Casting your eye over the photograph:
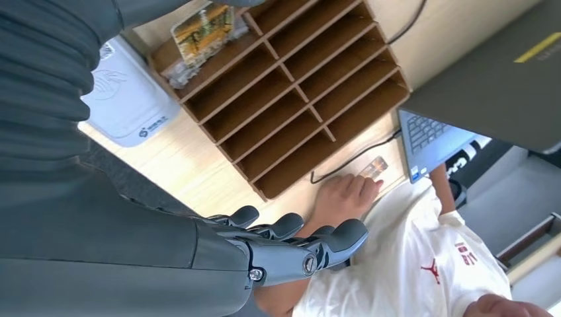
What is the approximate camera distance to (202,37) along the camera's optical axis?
0.849ft

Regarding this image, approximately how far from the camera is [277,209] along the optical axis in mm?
540

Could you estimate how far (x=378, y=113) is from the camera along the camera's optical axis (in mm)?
315

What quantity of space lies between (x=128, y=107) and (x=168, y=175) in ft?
0.379

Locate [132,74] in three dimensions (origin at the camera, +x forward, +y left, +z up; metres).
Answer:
(0.280, 0.145, 0.087)

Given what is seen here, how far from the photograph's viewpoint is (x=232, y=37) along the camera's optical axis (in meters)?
0.281

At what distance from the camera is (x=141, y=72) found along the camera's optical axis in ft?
0.930

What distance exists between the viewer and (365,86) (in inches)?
12.16

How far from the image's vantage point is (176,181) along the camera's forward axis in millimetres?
392

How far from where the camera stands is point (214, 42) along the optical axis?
27.3 cm

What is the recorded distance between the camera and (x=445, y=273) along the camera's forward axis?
0.682m

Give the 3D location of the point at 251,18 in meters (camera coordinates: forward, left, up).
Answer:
(0.261, 0.026, 0.132)

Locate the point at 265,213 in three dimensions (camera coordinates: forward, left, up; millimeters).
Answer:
(529, 26, -95)

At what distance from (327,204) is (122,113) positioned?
0.392 m
